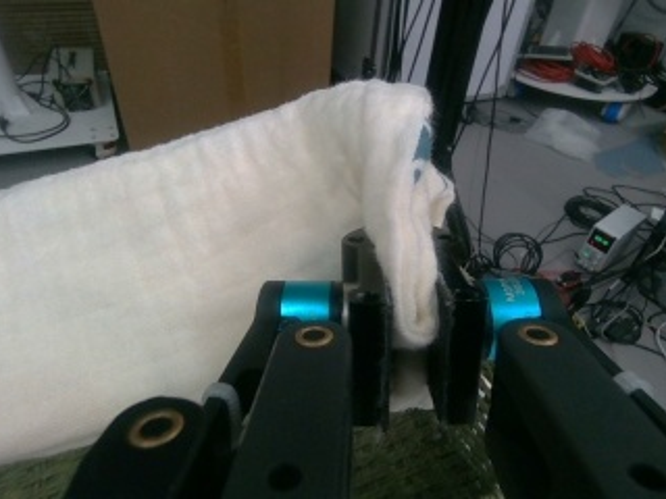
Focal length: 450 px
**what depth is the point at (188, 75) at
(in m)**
1.55

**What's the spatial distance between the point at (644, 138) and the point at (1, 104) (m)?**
2.81

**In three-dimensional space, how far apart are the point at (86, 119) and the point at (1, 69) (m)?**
0.29

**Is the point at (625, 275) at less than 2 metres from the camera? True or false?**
True

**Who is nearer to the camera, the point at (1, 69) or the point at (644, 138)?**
point at (1, 69)

